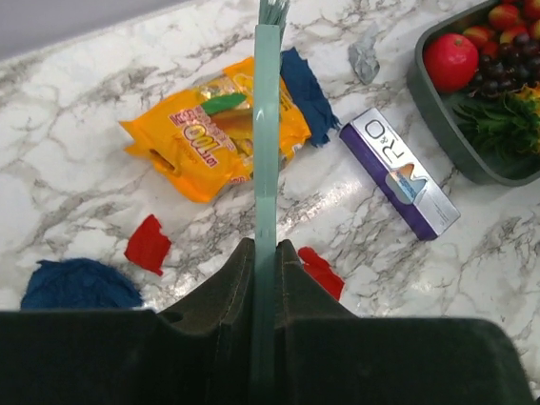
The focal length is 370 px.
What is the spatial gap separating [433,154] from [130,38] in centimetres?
45.5

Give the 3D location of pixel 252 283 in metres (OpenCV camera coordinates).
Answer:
(-0.004, 0.021, 0.096)

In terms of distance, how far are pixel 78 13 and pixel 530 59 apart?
0.61m

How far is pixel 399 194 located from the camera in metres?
0.49

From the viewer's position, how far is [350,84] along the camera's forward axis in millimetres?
542

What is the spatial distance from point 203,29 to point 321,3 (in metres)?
0.19

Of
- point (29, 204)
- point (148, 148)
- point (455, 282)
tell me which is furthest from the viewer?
point (455, 282)

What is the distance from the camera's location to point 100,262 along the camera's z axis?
432mm

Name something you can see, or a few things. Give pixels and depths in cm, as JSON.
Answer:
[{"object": "brush", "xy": [265, 158], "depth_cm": 13.5}, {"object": "bench", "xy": [34, 187], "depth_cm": 43.8}]

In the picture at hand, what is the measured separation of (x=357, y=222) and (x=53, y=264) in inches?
14.19

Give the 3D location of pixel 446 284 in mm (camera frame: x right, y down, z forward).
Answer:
(241, 112, 499)

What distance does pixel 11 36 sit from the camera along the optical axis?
1.458 ft

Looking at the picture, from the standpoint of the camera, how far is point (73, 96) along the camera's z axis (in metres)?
0.47

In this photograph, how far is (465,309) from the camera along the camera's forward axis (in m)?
0.50

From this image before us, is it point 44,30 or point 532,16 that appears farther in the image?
point 532,16

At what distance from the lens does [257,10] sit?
1.779ft

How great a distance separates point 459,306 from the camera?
0.50 metres

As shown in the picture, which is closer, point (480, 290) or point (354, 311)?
point (354, 311)
